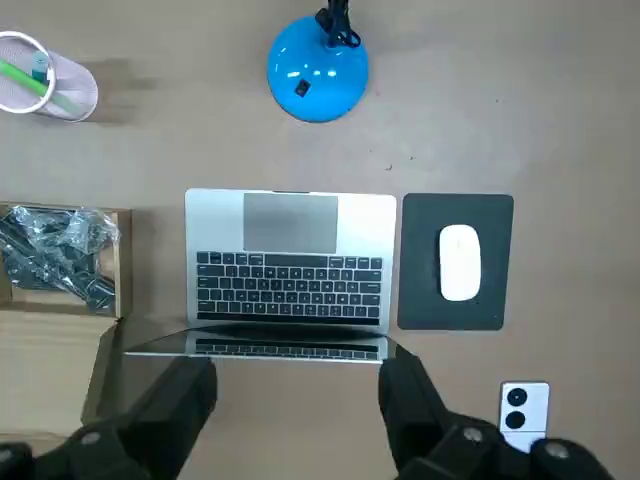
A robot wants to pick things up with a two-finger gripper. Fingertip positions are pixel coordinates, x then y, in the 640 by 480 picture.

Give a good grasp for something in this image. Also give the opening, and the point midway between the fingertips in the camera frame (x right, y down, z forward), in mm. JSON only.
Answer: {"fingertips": [[431, 264], [482, 260]], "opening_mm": 76, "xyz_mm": [198, 27, 572]}

